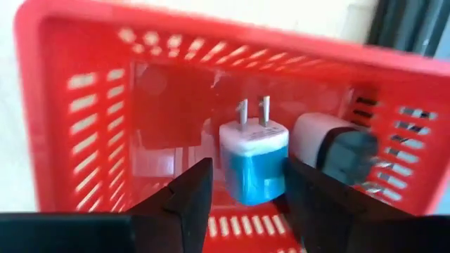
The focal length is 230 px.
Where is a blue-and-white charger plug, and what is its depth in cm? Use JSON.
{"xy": [252, 165], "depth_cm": 10.1}
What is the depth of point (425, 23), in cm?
11.1
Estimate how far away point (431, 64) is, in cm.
7.0
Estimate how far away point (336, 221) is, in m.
0.065
